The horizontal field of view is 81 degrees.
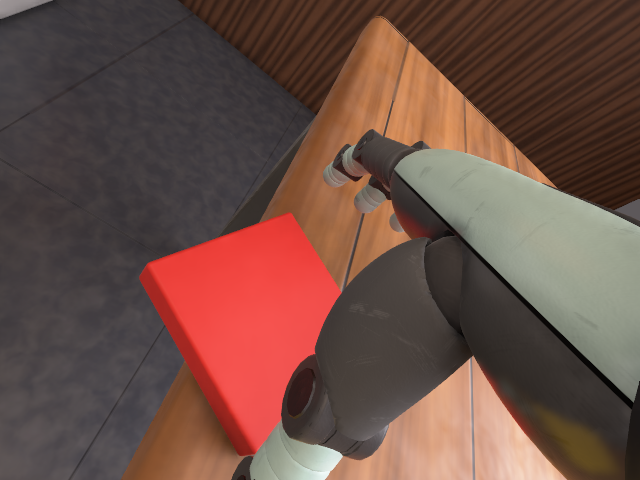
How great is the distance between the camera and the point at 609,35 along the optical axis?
1339mm

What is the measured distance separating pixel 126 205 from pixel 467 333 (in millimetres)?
1147

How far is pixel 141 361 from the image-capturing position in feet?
2.940

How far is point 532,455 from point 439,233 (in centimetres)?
27.1

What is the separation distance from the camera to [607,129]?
1.558 m

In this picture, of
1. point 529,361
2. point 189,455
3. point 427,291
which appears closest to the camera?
point 529,361

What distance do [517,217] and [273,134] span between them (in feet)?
5.229

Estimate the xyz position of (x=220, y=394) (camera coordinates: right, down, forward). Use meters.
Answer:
(-0.039, 0.061, 0.148)

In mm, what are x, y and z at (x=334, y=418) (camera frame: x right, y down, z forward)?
(3, 41, 86)

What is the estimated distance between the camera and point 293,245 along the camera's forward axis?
206 mm

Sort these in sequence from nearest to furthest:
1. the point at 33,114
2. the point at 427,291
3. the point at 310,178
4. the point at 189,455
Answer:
the point at 427,291 < the point at 189,455 < the point at 310,178 < the point at 33,114

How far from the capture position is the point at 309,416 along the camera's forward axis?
0.286 feet

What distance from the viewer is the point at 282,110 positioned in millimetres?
1698

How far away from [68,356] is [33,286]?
17.7cm

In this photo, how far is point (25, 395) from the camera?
0.748 meters

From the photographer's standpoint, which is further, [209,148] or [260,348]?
[209,148]

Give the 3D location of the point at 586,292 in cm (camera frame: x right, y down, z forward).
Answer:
(3.6, 0.7, 5.1)

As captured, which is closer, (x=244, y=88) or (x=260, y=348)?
(x=260, y=348)

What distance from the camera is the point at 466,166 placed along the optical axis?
0.092 m

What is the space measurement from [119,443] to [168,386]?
146 mm

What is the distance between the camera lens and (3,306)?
0.793 metres

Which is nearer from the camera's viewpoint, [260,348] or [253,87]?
[260,348]

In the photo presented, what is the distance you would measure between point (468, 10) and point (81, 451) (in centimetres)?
175.8
